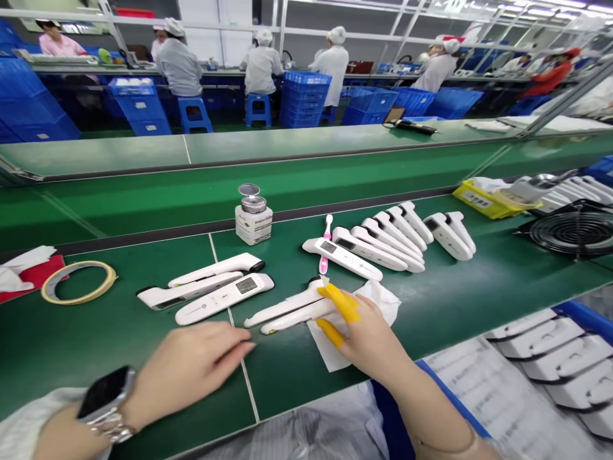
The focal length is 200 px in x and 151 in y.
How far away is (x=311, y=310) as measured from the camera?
0.930 ft

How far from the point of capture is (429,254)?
47.2 cm

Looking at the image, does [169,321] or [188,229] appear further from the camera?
[188,229]

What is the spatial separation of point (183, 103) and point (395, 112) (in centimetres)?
286.2

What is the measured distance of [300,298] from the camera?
0.29 meters

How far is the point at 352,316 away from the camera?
245 mm

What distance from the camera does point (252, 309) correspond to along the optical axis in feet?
0.97

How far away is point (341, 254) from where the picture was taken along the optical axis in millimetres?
376

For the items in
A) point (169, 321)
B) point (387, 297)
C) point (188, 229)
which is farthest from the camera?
point (188, 229)

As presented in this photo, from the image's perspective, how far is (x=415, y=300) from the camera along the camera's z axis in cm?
37.3

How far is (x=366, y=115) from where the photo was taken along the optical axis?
3.12 metres

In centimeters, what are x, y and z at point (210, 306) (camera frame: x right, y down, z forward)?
(-13.7, 14.6, 26.3)

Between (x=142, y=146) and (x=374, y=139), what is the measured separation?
3.149 feet

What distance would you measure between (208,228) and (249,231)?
12.3 centimetres

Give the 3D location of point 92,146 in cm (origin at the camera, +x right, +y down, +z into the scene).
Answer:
(-74.1, -38.8, 56.6)

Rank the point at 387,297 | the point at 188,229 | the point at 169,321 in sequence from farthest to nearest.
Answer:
the point at 188,229, the point at 387,297, the point at 169,321

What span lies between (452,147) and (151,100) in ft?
8.63

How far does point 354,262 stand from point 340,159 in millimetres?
489

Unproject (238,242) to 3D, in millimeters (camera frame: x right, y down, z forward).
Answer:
(-136, 34, 382)

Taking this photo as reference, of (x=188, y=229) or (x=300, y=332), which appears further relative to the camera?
(x=188, y=229)

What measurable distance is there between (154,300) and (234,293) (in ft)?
0.37

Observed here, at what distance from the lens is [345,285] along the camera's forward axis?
0.36 meters

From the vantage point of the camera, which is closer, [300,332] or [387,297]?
[300,332]
